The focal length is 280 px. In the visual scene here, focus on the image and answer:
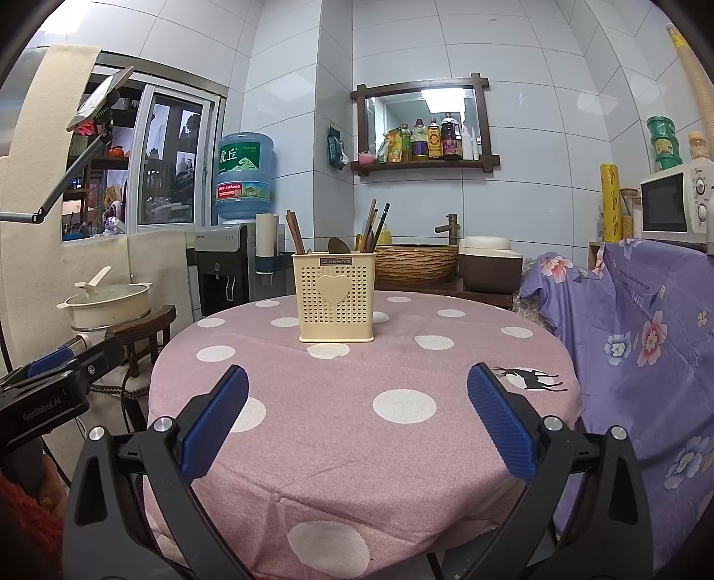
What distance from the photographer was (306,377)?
0.35 meters

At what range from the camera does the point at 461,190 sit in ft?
4.03

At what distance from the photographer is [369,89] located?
1261 mm

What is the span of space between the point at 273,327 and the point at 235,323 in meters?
0.10

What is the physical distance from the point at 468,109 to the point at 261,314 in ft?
4.46

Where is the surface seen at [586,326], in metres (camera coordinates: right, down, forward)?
(0.712, 0.121, 0.631)

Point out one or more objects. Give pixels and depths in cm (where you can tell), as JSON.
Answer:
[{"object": "microwave", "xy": [676, 203]}, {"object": "dark spoon", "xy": [339, 246], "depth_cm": 48.0}, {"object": "purple floral cover", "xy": [643, 339]}, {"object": "basket sink", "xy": [415, 263], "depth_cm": 96.5}, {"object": "cream perforated utensil holder", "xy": [336, 301], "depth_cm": 46.0}, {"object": "round table", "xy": [348, 428], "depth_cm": 24.5}]

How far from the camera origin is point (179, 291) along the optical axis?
40.44 inches

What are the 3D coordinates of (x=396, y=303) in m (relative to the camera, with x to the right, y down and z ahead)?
(0.106, 0.041, 0.752)

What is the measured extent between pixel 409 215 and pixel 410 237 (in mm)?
113

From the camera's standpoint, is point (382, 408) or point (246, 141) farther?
point (246, 141)

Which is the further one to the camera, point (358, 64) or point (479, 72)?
point (358, 64)

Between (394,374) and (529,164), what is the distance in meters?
1.28

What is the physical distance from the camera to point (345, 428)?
247 mm

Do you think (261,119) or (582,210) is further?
(261,119)

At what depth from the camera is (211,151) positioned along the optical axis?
1.11 metres

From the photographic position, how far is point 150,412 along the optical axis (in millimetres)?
232

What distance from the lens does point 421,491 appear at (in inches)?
6.35
